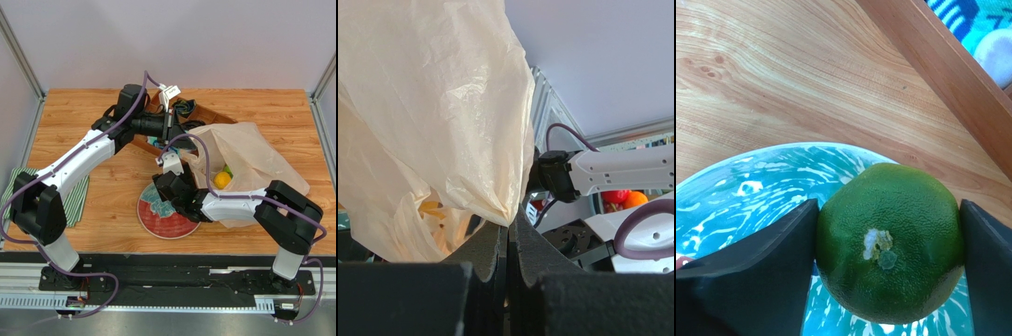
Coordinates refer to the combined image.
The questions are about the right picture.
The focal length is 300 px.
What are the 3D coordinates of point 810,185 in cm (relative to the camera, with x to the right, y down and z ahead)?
(-1.8, 1.0, 17.8)

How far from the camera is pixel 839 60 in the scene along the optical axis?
209 mm

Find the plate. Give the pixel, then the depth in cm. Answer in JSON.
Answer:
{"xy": [732, 189], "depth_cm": 17.4}

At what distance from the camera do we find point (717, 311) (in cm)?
6.5

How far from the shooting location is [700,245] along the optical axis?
0.174 meters

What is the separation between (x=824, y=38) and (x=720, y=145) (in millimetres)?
100

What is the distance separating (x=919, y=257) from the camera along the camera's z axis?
0.102 metres

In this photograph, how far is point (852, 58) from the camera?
8.26 inches

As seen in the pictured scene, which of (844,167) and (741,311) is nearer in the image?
(741,311)

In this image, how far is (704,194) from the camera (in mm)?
171

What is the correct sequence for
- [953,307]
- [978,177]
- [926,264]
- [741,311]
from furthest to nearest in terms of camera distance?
[978,177], [953,307], [926,264], [741,311]

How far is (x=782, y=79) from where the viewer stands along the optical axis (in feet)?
0.679

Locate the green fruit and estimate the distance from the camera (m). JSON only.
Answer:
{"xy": [890, 245], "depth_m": 0.103}

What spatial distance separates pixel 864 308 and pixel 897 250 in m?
0.025

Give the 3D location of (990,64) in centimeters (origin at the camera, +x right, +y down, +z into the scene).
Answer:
(8.9, -6.4, 17.3)

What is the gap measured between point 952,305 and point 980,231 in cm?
9.6

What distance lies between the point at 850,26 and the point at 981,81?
0.104 meters

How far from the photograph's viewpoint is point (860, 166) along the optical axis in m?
0.172

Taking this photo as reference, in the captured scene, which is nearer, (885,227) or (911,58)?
(885,227)
